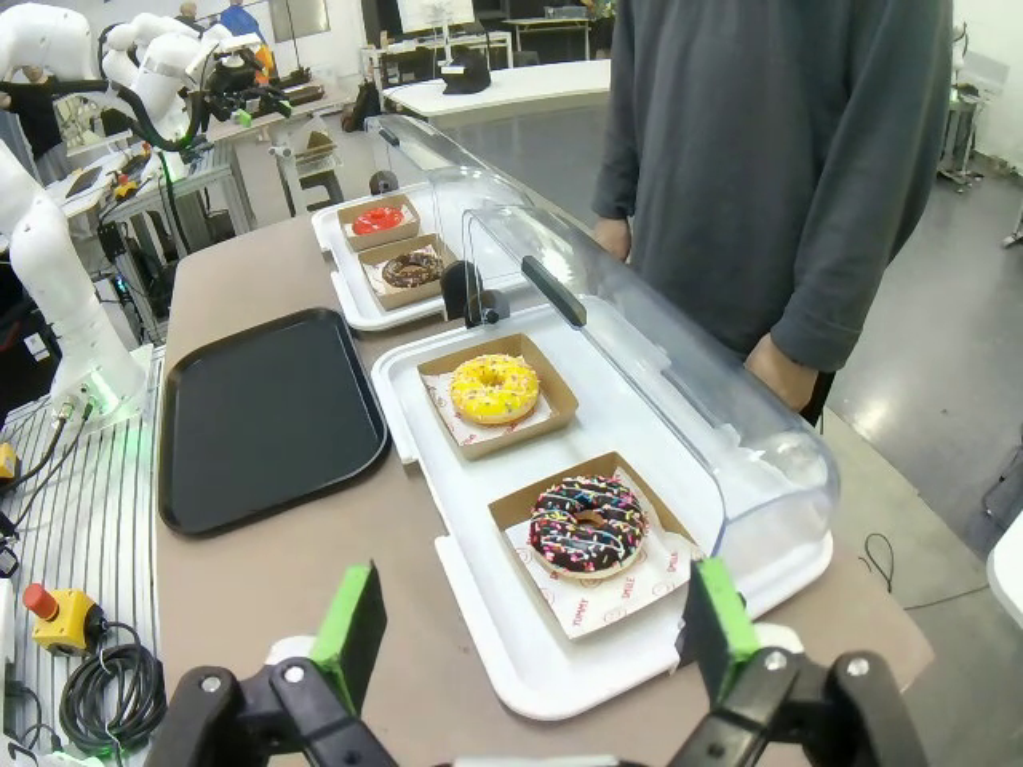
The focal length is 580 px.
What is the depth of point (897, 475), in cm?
146.2
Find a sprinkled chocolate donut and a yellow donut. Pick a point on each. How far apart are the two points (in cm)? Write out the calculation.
Sprinkled chocolate donut: pixel (587, 528), depth ≈ 44.4 cm
Yellow donut: pixel (496, 390), depth ≈ 58.1 cm
Gap across the image ≈ 13.3 cm
Depth gap = 58.1 - 44.4 = 13.7 cm
Distance = √(gap across the image² + depth gap²) = √(13.3² + 13.7²) = 19.1 cm
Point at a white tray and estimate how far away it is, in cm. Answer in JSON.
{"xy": [549, 675], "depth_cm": 38.3}
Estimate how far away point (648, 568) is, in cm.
44.3
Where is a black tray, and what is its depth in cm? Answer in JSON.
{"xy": [275, 422], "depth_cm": 62.5}
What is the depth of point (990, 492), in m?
1.327
